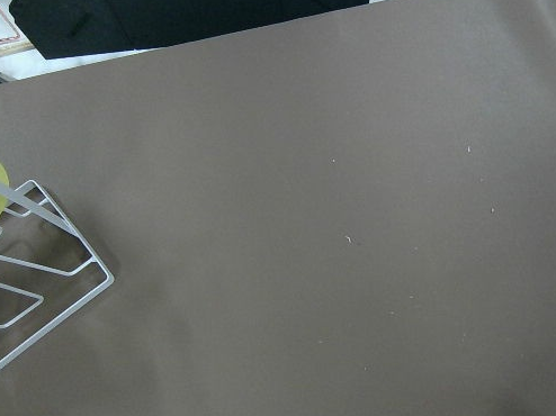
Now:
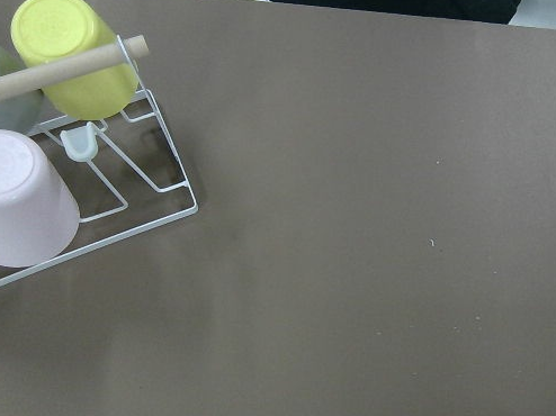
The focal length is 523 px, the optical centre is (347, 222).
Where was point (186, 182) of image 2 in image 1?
[93, 257]
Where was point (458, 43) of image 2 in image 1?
[322, 37]
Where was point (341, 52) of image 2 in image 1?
[211, 82]
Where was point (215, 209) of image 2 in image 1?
[131, 273]
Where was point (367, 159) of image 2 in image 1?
[264, 178]
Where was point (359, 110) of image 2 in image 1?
[244, 133]
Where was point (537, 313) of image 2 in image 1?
[466, 273]
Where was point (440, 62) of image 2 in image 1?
[310, 61]
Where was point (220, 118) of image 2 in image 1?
[111, 184]
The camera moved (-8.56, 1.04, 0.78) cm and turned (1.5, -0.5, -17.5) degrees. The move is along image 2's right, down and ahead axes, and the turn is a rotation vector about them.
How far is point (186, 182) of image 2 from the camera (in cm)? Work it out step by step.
Match in image 1: (93, 257)
Lens distortion: small
With the camera's turn undone = (93, 257) rotated by (-1.5, 0.5, 17.5) degrees = (98, 193)
Shift in x = 98 - 186 = -88 px
Pixels from centre = 98 - 347 = -249 px
Depth = (focal length * move right - pixels from centre * move ahead) / shift = (523 * (-8.56) - (-249) * 0.78) / (-88) = (-4476.88 - (-194.22)) / (-88) = -4282.66 / (-88) = 48.7 cm
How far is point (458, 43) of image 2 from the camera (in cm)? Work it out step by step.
Match in image 1: (322, 37)
Lens distortion: small
With the camera's turn undone = (322, 37) rotated by (-1.5, 0.5, 17.5) degrees = (381, 54)
Shift in x = 381 - 458 = -77 px
Pixels from centre = 381 - 347 = 34 px
Depth = (focal length * move right - pixels from centre * move ahead) / shift = (523 * (-8.56) - 34 * 0.78) / (-77) = (-4476.88 - 26.52) / (-77) = -4503.4 / (-77) = 58.5 cm
